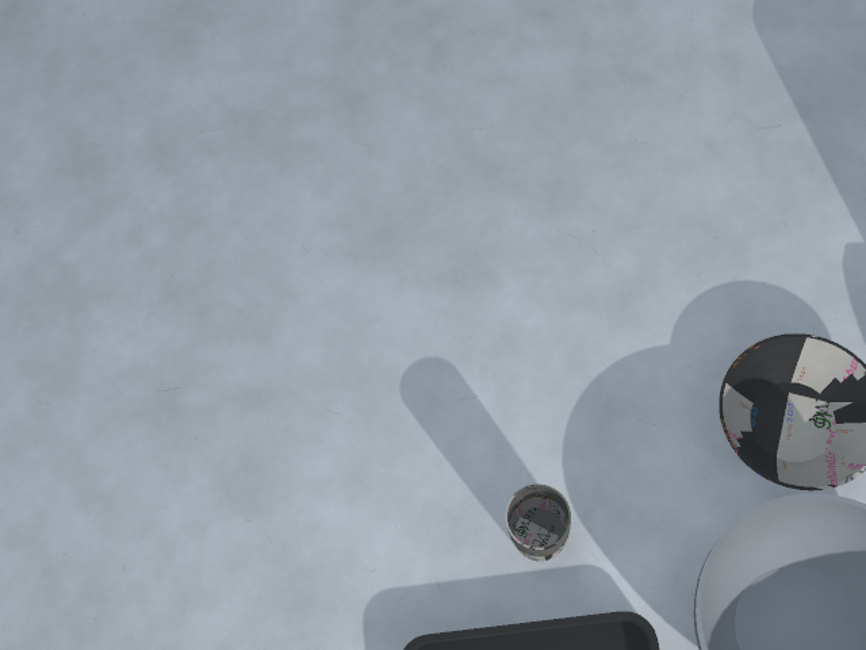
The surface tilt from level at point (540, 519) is 0°.
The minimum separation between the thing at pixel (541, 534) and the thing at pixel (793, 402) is 107 millimeters.
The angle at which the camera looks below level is 68°.
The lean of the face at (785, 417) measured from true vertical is 90°.
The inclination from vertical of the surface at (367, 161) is 90°.
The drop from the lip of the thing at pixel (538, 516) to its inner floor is 63 millimeters.
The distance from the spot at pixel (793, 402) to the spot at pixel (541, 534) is 180 millimeters.
